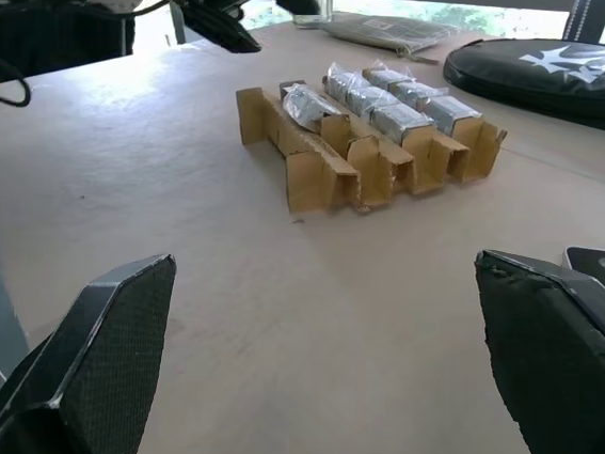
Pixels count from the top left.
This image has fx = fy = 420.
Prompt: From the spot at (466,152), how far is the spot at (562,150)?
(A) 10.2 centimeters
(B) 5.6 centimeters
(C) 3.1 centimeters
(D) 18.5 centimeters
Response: A

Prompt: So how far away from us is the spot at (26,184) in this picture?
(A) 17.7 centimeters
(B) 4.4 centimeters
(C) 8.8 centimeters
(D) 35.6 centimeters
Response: D

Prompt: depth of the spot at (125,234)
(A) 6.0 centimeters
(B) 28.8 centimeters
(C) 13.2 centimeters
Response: B

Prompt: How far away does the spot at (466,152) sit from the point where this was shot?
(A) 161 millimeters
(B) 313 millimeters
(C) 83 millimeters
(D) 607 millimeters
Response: B

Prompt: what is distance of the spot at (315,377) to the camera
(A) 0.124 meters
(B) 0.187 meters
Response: B

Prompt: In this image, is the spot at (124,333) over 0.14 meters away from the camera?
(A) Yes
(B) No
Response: B

